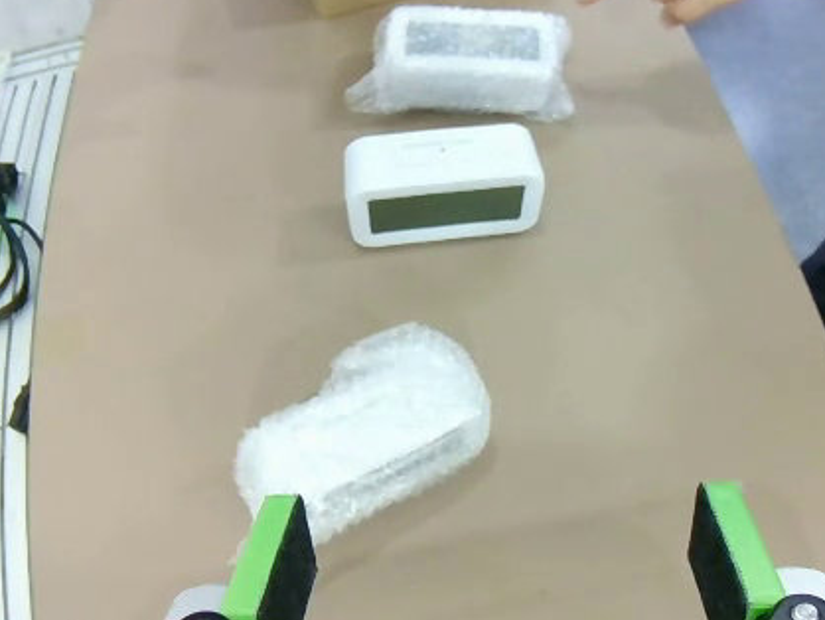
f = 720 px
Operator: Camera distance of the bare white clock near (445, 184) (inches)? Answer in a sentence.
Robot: Seen from the camera, the bare white clock near (445, 184) lies at a depth of 18.5 inches.
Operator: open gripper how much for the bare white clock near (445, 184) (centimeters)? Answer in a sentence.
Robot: Measured across, the bare white clock near (445, 184) comes to 8.0 centimeters.
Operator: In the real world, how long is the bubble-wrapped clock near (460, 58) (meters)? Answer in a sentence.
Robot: Taking its longest dimension, the bubble-wrapped clock near (460, 58) measures about 0.152 meters.
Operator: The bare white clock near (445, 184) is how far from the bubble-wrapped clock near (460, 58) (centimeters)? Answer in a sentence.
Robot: distance from the bubble-wrapped clock near (460, 58) to the bare white clock near (445, 184) is roughly 13.6 centimeters
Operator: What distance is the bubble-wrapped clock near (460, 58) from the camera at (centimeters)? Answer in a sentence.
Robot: The camera is separated from the bubble-wrapped clock near (460, 58) by 54.3 centimeters.
